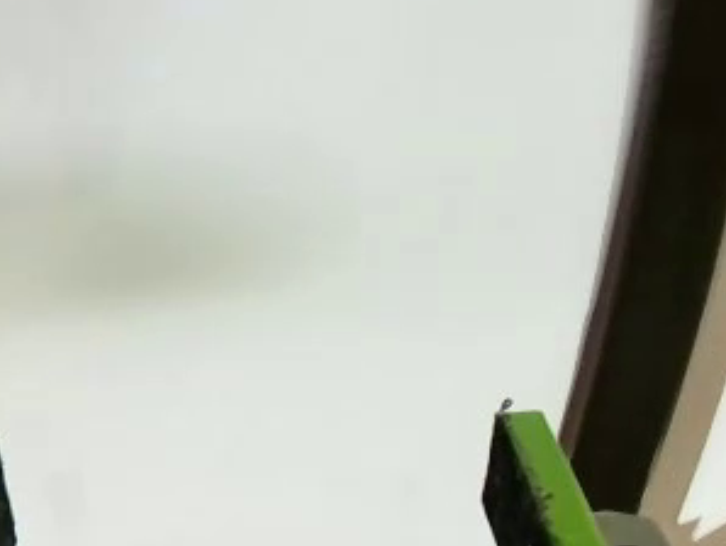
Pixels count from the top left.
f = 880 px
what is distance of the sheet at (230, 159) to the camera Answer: about 7.8 inches
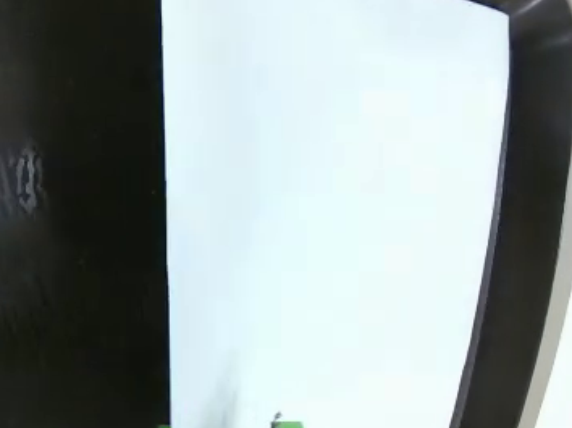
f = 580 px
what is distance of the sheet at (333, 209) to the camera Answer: about 8.2 inches
